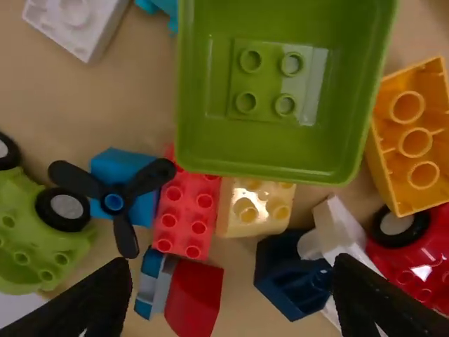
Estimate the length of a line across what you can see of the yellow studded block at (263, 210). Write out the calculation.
Real size ≈ 3.5 cm
Opposite edges: (219, 205), (289, 213)
Size in pixels = √((289 - 219)² + (213 - 205)²) = 70 px
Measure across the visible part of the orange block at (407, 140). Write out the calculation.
Real size ≈ 6.5 cm
Opposite edges: (407, 69), (407, 215)
Size in pixels = 215 - 69 = 146 px
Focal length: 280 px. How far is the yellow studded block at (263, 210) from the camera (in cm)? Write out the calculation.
Depth = focal length × real size / size in pixels = 280 × 3.5 / 70 = 14.0 cm
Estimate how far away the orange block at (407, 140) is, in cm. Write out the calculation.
Depth = focal length × real size / size in pixels = 280 × 6.5 / 146 = 12.5 cm
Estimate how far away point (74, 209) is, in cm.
15.1
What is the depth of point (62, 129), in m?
0.149
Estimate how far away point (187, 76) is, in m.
0.095
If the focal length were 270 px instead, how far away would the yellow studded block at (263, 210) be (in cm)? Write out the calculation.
Depth = focal length × real size / size in pixels = 270 × 3.5 / 70 = 13.5 cm
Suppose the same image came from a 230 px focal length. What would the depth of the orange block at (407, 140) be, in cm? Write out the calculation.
Depth = focal length × real size / size in pixels = 230 × 6.5 / 146 = 10.2 cm
